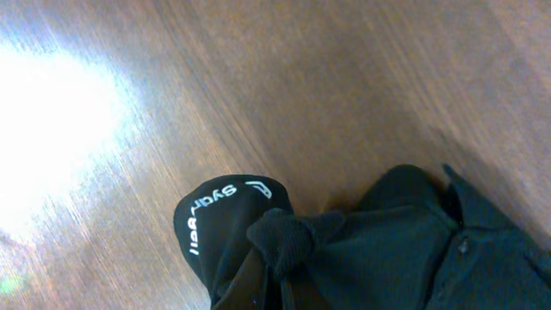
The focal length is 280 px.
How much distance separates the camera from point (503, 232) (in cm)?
23.0

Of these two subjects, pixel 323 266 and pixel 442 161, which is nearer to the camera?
pixel 323 266

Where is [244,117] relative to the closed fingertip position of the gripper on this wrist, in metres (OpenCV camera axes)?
(-0.028, -0.070, 0.175)

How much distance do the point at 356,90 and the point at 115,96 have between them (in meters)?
0.239

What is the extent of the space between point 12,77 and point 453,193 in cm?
45.0

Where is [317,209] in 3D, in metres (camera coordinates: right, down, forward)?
(0.041, 0.052, 0.262)

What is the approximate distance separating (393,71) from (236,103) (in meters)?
0.151

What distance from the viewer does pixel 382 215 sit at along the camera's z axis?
234mm

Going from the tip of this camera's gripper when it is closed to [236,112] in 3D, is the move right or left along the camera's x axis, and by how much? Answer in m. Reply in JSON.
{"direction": "left", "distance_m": 0.035}

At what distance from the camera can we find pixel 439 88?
0.258 meters

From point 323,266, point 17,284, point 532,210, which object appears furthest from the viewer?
point 17,284

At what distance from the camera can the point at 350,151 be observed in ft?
0.859

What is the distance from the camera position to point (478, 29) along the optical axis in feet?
0.843

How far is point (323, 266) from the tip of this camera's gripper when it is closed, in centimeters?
14.9

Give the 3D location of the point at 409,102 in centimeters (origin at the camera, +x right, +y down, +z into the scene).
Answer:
(12.7, -4.8, 25.9)

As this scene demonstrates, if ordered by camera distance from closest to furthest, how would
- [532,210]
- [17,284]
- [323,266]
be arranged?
[323,266]
[532,210]
[17,284]

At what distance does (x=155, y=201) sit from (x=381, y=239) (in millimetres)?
212

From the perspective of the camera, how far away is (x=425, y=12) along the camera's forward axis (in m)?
0.261

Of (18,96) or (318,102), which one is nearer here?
(318,102)

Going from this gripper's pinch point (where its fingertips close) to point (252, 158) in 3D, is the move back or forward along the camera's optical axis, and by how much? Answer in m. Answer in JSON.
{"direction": "forward", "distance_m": 0.174}

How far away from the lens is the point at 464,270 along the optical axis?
0.751 feet

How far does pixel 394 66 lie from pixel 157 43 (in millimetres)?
234

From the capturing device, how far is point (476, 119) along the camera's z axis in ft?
0.834

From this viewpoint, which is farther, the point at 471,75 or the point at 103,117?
the point at 103,117

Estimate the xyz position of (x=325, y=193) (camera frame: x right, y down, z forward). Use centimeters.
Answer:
(4.9, 3.7, 26.2)

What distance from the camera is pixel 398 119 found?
0.852 ft

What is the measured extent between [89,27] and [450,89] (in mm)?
362
